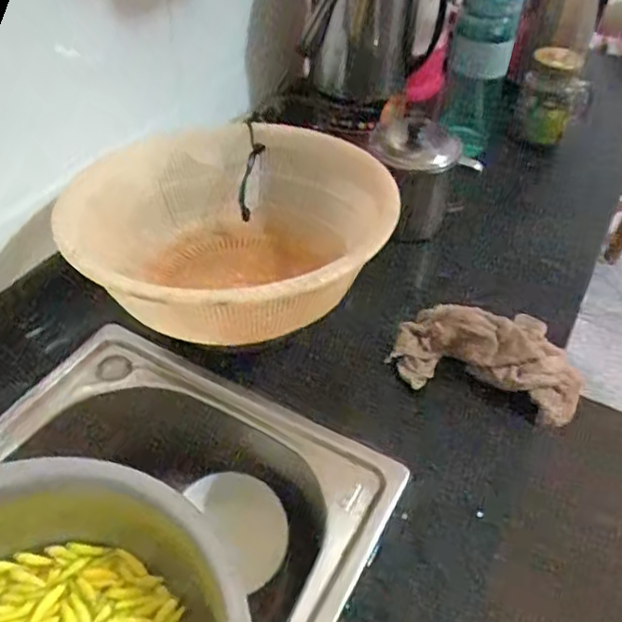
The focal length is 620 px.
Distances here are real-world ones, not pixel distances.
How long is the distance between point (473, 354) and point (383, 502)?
0.583 feet

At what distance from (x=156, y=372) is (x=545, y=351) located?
392mm

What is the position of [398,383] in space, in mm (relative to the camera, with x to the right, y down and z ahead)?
(90, 74, 635)

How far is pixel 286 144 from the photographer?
27.31 inches

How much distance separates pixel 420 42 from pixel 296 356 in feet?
1.74

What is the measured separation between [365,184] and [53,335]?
1.181 feet

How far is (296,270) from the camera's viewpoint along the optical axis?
64.8cm

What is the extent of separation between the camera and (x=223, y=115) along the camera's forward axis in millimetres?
1084

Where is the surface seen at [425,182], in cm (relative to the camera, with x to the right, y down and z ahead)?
(13.8, -15.4, 74.6)

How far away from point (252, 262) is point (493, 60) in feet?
1.37

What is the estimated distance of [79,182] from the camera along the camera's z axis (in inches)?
23.26

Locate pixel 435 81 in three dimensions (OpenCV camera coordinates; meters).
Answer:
(0.187, -0.345, 0.934)

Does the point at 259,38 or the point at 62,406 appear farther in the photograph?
the point at 259,38

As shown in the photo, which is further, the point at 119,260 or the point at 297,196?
the point at 297,196

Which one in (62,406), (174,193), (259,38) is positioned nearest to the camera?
(62,406)

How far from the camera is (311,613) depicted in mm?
500

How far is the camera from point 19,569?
54.1 centimetres

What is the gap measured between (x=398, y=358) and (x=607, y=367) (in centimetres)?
113.5

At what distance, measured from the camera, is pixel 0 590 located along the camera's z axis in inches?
20.90

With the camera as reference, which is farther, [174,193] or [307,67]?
[307,67]

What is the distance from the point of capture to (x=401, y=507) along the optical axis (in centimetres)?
54.4

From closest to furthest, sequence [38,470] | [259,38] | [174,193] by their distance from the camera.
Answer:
[38,470] < [174,193] < [259,38]

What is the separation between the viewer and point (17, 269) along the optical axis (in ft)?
2.05
